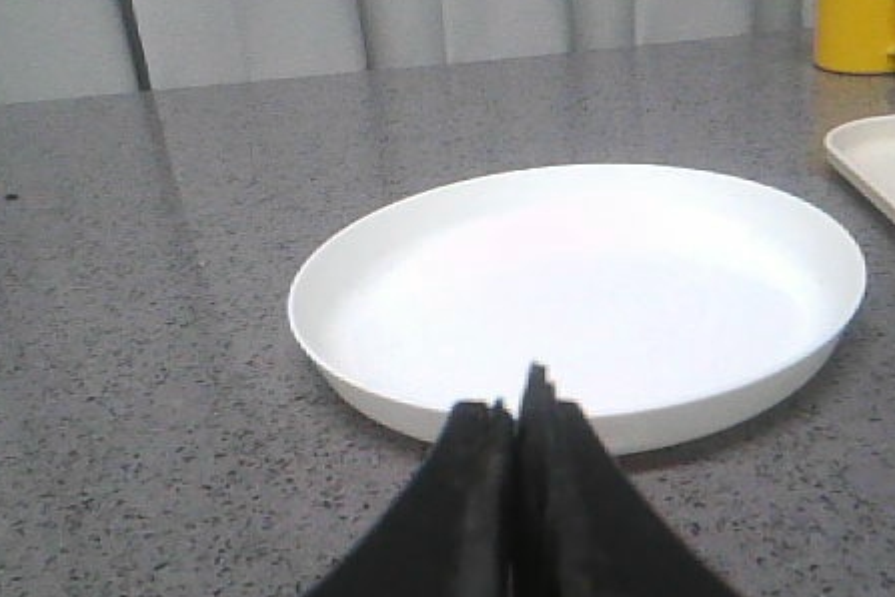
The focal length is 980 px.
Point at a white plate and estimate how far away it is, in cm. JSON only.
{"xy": [681, 297], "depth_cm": 34.1}
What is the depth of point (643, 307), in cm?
33.6
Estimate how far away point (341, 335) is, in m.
0.326
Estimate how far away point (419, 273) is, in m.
0.374
